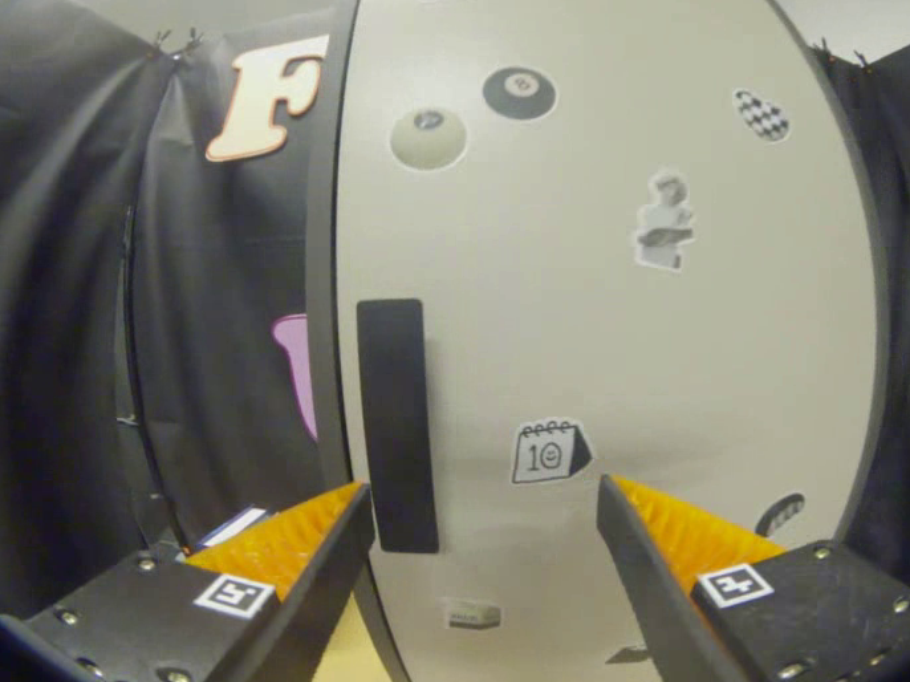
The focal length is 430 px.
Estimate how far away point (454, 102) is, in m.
0.212
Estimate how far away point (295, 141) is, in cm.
66.0
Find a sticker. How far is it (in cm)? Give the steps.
Location: (551, 447)
Endpoints: (515, 453), (588, 444)
Size in pixels = sqrt((588 - 515)^2 + (453 - 444)^2) = 74 px
Physical size: about 3.8 cm
Depth = focal length * physical size / size in pixels = 430 * 3.8 / 74 = 22.1 cm
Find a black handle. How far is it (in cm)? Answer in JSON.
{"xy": [391, 317], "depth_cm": 18.4}
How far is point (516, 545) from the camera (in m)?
0.214
